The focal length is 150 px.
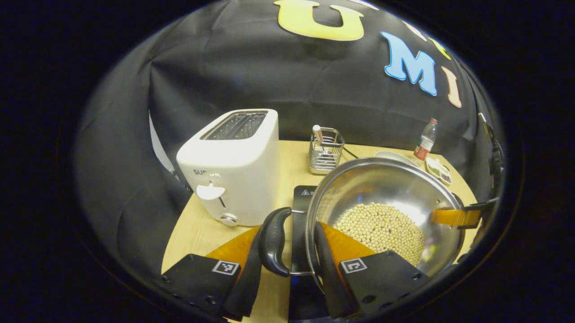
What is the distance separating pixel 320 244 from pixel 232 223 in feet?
0.561

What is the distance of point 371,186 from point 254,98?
455 mm

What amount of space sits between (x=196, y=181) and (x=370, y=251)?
204 millimetres

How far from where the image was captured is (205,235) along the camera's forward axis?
0.213 m

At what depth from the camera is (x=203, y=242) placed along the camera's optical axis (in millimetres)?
198

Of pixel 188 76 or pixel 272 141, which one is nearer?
pixel 272 141

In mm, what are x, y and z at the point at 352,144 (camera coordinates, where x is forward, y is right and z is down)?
(545, 270, -87)

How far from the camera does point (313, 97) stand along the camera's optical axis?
17.28 inches

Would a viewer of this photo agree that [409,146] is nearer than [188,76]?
No

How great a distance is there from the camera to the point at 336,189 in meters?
0.195

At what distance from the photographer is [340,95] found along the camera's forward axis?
0.427 metres

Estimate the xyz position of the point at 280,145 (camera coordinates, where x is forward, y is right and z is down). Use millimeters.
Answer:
(526, -25, -76)

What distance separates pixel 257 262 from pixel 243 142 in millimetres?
153

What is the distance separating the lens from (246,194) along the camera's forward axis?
181 millimetres

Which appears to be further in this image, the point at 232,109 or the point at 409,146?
the point at 409,146

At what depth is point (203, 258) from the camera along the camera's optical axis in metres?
0.061

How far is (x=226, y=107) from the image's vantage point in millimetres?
456

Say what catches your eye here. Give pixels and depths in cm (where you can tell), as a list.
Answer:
- white toaster (233, 166): 15.0 cm
- steel pot (382, 168): 20.8 cm
- black induction cooktop (301, 197): 25.9 cm
- wire holder (326, 150)
